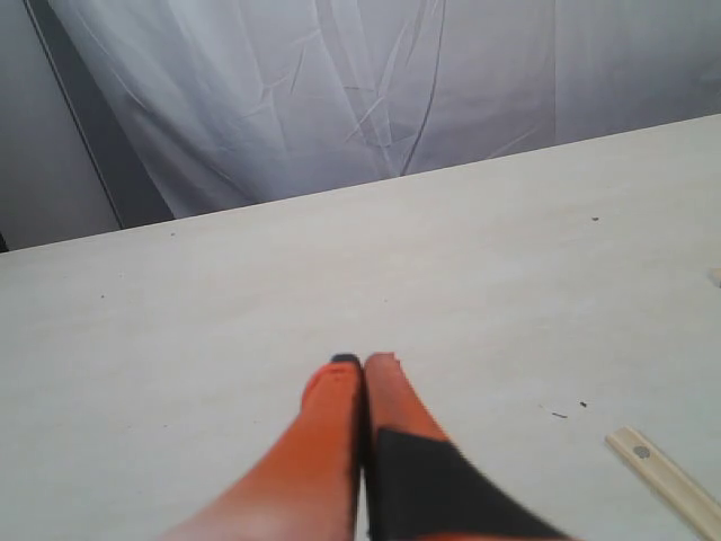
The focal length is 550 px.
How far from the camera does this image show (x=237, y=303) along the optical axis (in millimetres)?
506

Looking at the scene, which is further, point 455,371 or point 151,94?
point 151,94

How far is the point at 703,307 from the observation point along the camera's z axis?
1.319 feet

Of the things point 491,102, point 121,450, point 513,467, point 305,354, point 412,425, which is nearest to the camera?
point 412,425

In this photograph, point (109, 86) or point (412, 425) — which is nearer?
point (412, 425)

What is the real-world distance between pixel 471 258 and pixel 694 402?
0.702 feet

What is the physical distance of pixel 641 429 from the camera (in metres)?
0.32

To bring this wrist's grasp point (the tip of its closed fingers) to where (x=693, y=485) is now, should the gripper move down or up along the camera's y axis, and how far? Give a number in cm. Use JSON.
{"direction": "down", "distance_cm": 9.1}

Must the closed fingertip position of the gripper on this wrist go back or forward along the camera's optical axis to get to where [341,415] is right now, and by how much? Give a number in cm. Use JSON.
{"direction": "back", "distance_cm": 3.1}

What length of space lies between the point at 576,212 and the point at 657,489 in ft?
1.01

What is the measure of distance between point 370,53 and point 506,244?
367 millimetres

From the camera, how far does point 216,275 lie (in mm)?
556

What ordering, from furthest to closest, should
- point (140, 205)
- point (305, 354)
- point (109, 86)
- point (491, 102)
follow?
1. point (140, 205)
2. point (109, 86)
3. point (491, 102)
4. point (305, 354)

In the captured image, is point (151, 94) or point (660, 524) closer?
point (660, 524)

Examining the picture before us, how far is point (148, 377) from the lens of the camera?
437 millimetres

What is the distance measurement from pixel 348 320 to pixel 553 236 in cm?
21.1

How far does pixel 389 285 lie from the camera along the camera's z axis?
1.609 feet

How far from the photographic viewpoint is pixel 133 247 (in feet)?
2.12

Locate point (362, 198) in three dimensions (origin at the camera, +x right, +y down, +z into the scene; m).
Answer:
(0.004, -0.055, 0.657)

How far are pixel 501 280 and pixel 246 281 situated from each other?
241 millimetres

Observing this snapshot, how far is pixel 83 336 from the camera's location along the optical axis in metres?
0.50

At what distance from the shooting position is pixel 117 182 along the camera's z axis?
1024mm

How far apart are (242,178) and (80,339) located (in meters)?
0.44

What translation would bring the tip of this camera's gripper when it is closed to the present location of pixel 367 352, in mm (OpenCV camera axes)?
(5, 49, 299)

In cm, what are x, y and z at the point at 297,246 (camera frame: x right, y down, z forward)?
(-6.4, 0.1, 58.2)

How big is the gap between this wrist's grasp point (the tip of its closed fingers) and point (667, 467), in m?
0.26

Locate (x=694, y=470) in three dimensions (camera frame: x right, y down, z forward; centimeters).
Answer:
(17.8, 11.9, 29.6)
